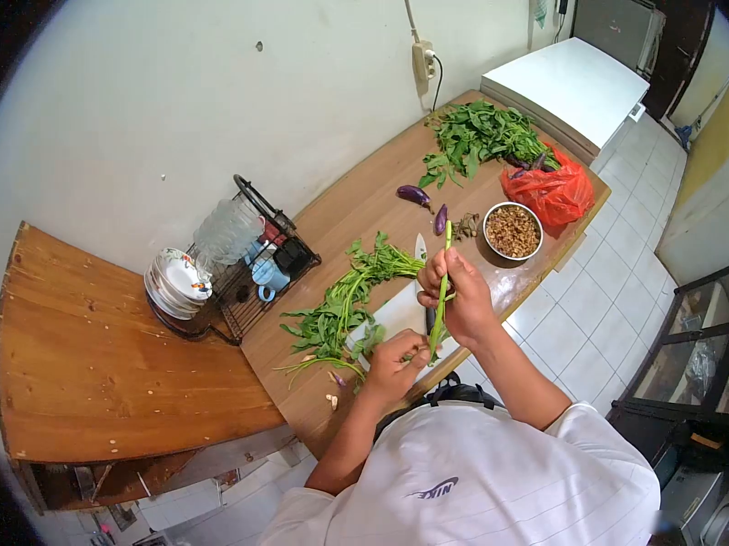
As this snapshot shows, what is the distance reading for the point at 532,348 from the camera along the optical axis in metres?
1.276

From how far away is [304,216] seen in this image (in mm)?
991

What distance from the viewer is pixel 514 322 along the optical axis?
4.411 ft

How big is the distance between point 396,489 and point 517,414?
223 mm

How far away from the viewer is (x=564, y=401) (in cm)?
31.9

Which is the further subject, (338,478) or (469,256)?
(469,256)

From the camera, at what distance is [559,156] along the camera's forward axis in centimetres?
72.5

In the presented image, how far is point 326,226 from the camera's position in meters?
0.947

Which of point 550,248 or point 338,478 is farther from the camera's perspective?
point 550,248

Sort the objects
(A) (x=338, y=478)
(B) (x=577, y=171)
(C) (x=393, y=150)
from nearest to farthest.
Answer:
(A) (x=338, y=478)
(B) (x=577, y=171)
(C) (x=393, y=150)

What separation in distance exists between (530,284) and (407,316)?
14.91 inches

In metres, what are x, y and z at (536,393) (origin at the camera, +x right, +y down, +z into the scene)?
(0.248, 0.174, 0.323)

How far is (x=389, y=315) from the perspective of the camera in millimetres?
781

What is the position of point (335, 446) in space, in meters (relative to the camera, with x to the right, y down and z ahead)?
(-0.053, 0.279, 0.388)

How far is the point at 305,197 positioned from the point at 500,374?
83.7cm

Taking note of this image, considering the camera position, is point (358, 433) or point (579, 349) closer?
point (358, 433)

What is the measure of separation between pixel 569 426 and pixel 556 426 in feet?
0.095

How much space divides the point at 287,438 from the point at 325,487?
1054mm

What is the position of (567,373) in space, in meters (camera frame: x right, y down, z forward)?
(1.104, 0.543, 1.165)

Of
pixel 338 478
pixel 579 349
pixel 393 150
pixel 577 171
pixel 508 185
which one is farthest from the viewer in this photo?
pixel 579 349

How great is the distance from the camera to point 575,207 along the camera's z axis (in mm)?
600

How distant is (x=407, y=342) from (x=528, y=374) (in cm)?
18.4

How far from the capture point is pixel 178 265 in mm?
637
